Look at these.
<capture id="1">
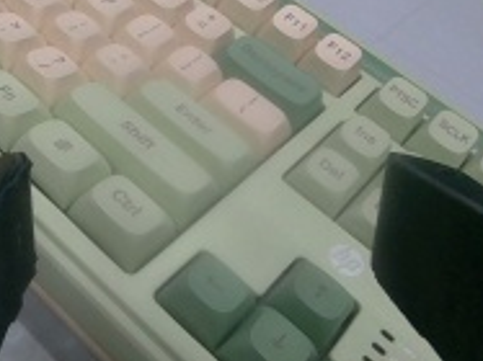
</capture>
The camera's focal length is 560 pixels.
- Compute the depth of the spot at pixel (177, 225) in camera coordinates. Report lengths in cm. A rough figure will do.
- 14 cm
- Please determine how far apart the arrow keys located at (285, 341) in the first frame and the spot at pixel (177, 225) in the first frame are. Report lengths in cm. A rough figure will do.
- 4 cm
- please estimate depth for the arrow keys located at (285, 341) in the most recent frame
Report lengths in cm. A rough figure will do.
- 13 cm
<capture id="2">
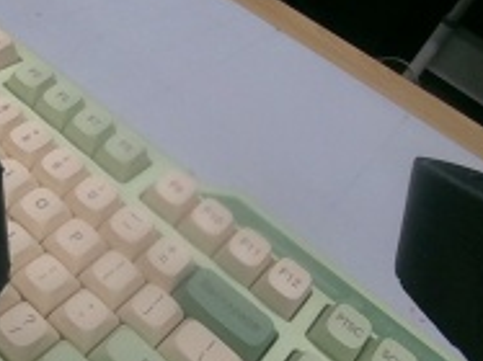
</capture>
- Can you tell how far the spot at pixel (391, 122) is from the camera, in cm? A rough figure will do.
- 42 cm
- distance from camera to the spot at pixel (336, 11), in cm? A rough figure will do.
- 179 cm
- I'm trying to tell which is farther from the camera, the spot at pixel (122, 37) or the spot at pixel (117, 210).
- the spot at pixel (122, 37)
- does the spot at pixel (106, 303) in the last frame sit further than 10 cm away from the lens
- yes
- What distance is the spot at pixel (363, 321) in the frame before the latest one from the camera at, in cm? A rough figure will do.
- 15 cm
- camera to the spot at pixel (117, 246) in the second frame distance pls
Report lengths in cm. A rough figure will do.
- 20 cm
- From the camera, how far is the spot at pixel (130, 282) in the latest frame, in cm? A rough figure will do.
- 19 cm
